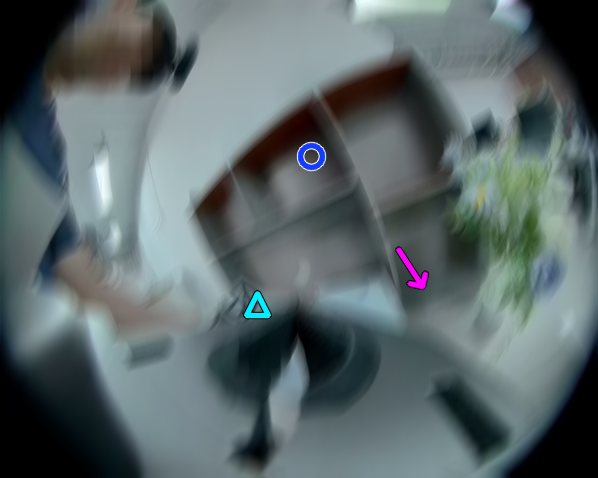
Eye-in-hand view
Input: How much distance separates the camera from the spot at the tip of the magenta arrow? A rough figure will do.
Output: 32 cm
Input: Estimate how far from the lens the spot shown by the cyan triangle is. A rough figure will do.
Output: 28 cm
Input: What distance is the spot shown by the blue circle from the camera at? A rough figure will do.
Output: 40 cm
